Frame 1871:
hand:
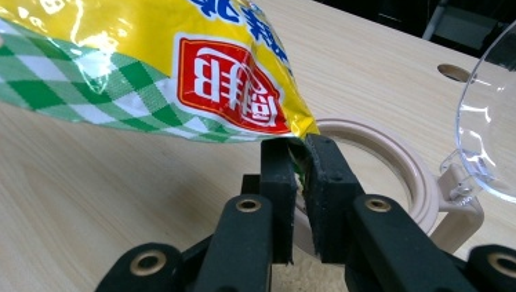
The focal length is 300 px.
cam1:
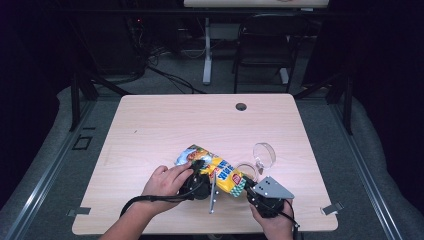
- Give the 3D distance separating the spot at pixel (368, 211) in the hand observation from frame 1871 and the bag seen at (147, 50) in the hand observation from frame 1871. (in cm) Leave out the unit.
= 6.3
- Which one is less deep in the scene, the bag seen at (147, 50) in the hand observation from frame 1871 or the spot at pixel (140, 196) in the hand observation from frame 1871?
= bag seen at (147, 50) in the hand observation from frame 1871
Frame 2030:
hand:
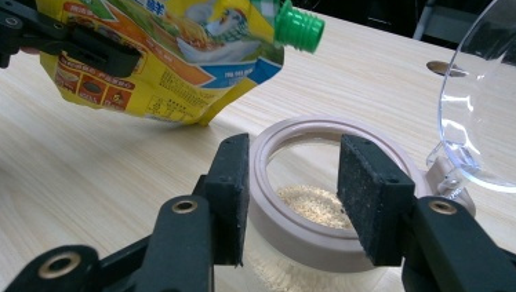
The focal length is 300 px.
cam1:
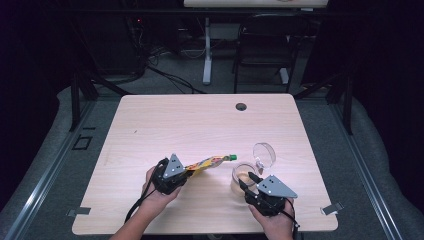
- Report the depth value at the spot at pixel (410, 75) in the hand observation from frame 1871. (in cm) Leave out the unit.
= 39.5
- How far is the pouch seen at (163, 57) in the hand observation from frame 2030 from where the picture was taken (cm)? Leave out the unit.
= 20.4
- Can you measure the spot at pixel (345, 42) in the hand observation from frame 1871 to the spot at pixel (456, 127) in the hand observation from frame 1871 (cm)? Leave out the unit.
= 35.5
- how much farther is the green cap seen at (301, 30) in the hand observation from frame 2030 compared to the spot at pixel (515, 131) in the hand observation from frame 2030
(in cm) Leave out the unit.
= 5.0
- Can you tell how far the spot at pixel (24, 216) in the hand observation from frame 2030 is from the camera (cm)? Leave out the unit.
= 21.4
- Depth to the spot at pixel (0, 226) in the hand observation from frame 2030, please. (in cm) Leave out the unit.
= 20.8
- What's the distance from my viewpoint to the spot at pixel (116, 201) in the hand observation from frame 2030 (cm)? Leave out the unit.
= 22.7
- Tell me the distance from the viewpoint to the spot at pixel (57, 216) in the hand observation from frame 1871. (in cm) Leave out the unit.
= 20.6
